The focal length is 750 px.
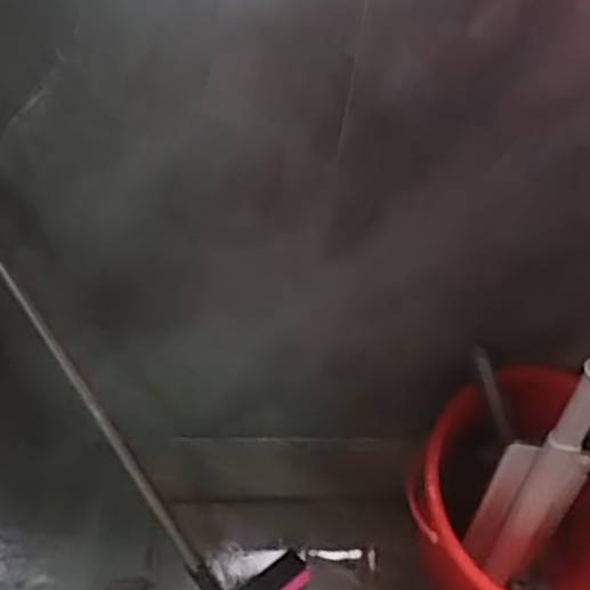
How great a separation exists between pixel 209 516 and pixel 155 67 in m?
0.861

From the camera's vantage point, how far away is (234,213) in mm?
743

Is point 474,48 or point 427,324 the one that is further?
point 427,324

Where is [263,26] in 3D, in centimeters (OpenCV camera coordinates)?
(-2.4, -19.6, 53.2)

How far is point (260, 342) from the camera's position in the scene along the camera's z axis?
1.010 meters

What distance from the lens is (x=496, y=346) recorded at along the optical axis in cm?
101.2

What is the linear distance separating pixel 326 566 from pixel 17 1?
94.7 cm

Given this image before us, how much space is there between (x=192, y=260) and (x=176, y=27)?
326mm

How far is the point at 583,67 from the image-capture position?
56.1cm

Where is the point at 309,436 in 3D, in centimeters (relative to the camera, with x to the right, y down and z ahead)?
(2.7, 22.6, 126.3)

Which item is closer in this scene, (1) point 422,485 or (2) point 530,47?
(2) point 530,47

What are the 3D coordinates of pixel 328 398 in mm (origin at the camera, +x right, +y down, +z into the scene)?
(52, 155, 1169)

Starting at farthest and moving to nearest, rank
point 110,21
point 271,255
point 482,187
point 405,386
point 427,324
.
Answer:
point 405,386, point 427,324, point 271,255, point 482,187, point 110,21

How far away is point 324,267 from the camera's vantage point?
33.54 inches

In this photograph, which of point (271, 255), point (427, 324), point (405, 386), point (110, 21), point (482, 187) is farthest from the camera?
point (405, 386)

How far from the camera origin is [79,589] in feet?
3.794

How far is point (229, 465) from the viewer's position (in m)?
1.253

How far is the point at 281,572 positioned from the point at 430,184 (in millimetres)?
705

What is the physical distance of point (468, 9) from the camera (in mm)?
516

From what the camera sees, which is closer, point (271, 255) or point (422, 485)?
point (271, 255)

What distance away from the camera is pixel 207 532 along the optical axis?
126.3 centimetres

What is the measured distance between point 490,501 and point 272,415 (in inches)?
14.56

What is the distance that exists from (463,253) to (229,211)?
277mm
